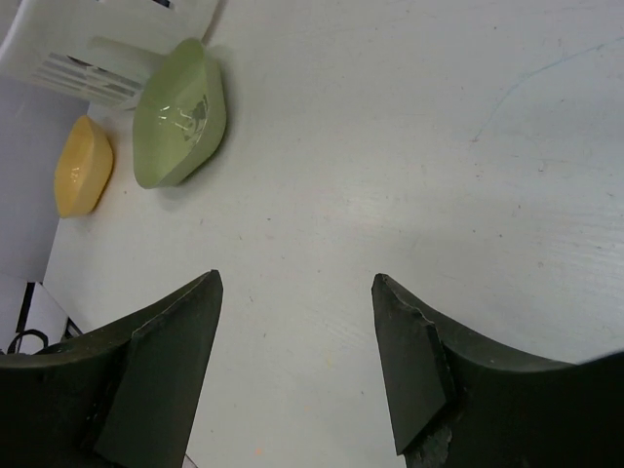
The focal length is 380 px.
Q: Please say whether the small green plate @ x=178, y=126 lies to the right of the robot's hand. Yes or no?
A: no
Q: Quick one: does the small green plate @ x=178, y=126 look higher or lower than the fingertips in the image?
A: higher
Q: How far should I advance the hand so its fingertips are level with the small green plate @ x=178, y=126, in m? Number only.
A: 0.297
